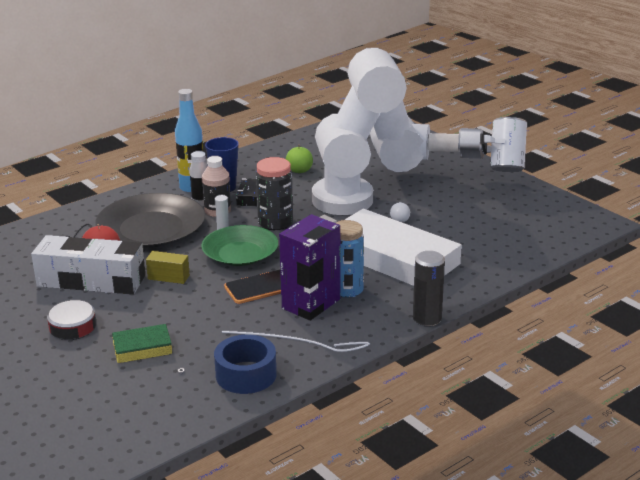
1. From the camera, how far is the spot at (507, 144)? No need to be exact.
2.3 meters
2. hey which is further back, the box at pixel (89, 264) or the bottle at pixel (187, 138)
The bottle
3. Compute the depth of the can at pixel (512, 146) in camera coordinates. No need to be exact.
2.3 meters
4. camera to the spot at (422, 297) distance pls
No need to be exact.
1.9 meters
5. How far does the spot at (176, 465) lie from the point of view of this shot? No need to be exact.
1.6 meters
